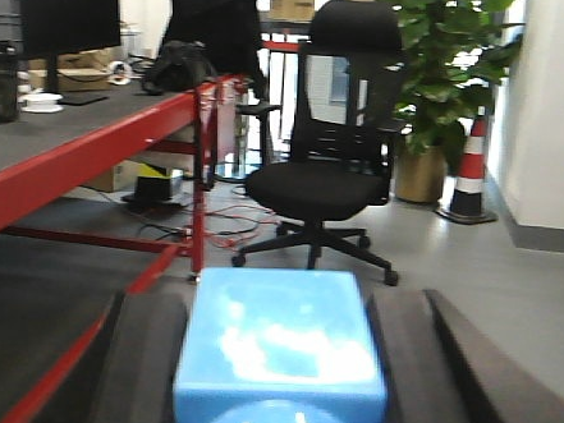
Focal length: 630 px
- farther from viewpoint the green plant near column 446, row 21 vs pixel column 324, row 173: the green plant near column 446, row 21
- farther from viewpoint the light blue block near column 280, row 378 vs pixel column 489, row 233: pixel column 489, row 233
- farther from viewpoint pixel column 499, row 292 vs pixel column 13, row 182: pixel column 499, row 292
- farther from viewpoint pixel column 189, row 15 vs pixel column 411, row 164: pixel column 411, row 164
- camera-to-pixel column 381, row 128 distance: 7.5 feet
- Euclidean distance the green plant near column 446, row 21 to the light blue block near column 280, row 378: 10.2 feet
